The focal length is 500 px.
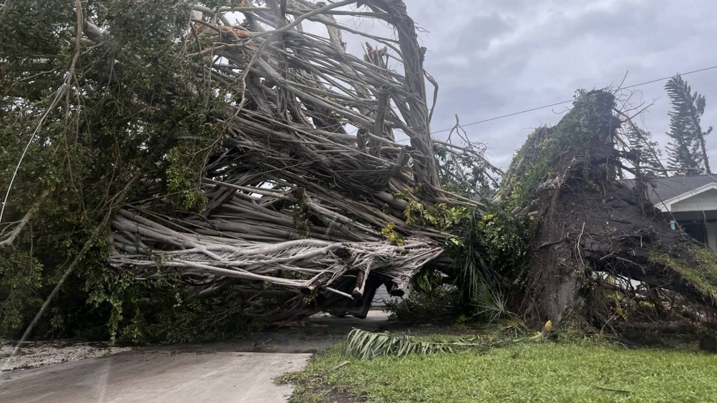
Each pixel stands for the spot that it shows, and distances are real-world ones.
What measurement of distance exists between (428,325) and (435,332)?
1.20m

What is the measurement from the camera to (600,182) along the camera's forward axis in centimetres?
858

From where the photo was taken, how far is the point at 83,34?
695cm

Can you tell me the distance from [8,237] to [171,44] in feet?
10.6

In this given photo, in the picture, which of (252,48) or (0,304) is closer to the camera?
(0,304)

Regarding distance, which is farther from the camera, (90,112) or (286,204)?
(286,204)

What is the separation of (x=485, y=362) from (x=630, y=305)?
11.0 feet

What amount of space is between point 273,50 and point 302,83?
0.91m

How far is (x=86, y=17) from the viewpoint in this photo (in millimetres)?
6598

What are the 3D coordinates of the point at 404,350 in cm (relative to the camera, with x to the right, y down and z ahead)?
(60, 196, 664)

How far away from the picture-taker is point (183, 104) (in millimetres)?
7344

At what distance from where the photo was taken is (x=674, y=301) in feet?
23.9

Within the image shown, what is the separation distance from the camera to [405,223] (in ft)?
31.2

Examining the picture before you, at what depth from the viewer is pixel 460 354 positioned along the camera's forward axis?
6.54 meters

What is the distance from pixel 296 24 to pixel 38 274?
520cm

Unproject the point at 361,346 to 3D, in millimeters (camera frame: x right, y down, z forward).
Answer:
(41, 1945, 6750)

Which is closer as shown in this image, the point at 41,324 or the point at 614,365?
the point at 614,365

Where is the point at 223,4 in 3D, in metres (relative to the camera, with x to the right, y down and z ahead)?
(-2.00, -2.92, 7.47)

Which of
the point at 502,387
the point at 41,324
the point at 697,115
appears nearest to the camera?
the point at 502,387

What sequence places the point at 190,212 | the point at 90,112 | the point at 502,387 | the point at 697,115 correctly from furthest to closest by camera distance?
1. the point at 697,115
2. the point at 190,212
3. the point at 90,112
4. the point at 502,387

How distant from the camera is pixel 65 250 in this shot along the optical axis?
7.30 m

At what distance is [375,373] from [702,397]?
9.98ft

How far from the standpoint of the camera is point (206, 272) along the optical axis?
299 inches
